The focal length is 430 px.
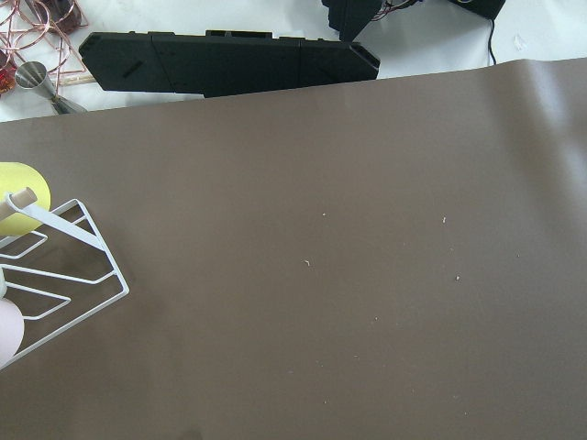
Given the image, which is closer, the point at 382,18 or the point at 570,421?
the point at 570,421

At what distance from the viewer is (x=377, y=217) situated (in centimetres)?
52.2

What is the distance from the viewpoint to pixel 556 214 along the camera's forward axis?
20.80 inches

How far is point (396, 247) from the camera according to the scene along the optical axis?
0.512 m

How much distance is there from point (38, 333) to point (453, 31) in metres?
0.750

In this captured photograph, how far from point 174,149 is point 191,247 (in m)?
0.130

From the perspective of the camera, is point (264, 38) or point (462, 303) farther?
point (264, 38)

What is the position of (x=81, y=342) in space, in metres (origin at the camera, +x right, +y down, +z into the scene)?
(-0.238, 0.134, 0.476)

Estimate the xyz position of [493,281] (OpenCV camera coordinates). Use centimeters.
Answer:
(23.6, 7.0, 50.4)

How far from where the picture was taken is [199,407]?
46.1 cm

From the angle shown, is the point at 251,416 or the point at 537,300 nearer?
the point at 251,416

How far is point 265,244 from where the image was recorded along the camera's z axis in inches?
20.08

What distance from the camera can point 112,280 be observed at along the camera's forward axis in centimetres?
49.4

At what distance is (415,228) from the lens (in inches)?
20.44

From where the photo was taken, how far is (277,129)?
0.550 m

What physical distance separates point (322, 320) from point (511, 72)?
0.420 meters

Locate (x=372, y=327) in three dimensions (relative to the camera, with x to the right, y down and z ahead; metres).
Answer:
(0.090, 0.120, 0.487)

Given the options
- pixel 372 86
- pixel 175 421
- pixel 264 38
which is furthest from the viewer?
pixel 372 86

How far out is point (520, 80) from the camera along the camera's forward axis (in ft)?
1.888

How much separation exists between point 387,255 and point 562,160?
26.5 centimetres

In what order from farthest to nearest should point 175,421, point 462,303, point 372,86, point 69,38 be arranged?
point 69,38 > point 372,86 > point 462,303 > point 175,421

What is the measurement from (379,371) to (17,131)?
0.532 m

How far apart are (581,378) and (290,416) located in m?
0.331
